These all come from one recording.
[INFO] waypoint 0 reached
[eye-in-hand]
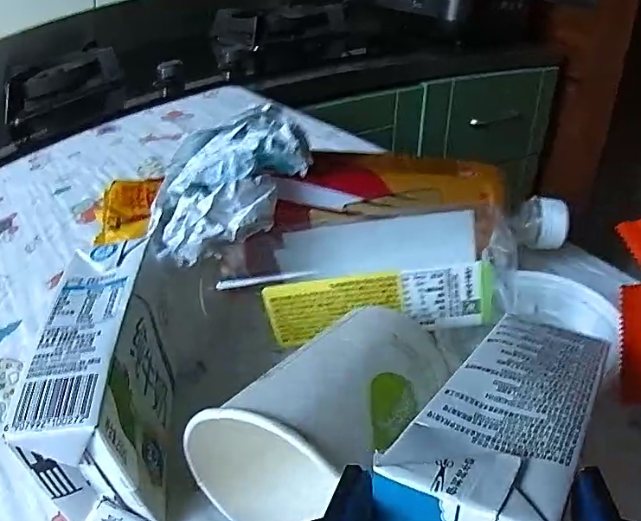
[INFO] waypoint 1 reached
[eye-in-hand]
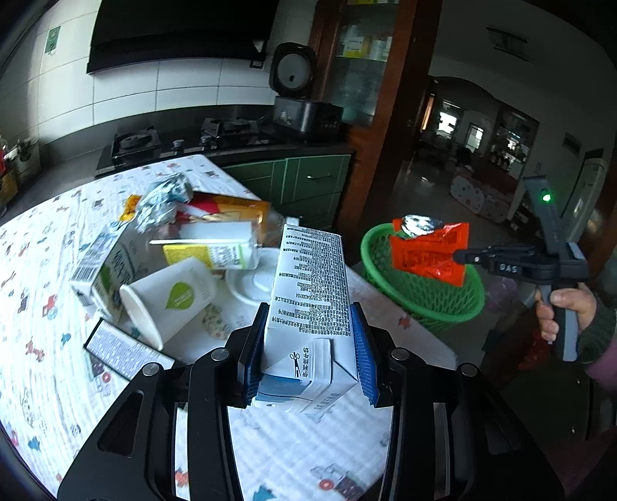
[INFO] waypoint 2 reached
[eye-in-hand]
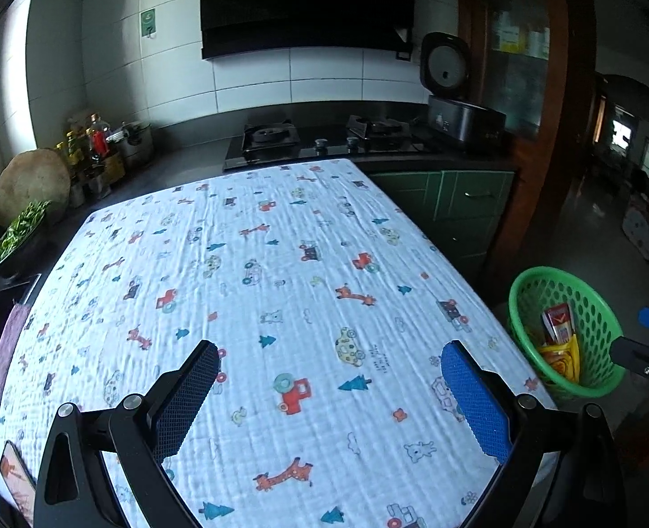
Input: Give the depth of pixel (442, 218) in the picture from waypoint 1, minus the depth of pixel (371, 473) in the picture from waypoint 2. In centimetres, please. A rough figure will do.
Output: 237 cm
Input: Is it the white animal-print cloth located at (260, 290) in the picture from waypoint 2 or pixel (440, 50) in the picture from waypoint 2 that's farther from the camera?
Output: pixel (440, 50) in the picture from waypoint 2
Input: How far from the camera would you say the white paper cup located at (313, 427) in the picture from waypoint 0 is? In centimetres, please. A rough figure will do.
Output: about 14 cm
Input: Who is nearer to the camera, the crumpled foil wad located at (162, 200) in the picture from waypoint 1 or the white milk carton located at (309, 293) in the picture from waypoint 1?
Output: the white milk carton
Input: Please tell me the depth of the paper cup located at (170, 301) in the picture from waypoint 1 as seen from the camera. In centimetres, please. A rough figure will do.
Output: about 17 cm
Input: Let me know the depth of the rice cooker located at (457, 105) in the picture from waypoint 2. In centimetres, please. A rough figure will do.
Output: about 80 cm
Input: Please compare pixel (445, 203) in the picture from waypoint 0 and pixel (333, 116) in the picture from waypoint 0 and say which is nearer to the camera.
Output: pixel (445, 203) in the picture from waypoint 0
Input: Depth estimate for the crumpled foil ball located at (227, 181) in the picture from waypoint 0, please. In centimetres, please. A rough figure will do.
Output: about 24 cm
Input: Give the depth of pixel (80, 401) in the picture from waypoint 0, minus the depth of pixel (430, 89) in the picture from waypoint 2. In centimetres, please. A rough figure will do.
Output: -78 cm
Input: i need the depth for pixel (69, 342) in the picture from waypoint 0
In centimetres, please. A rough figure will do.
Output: about 18 cm
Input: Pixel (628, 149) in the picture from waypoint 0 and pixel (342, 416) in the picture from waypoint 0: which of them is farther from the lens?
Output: pixel (628, 149) in the picture from waypoint 0
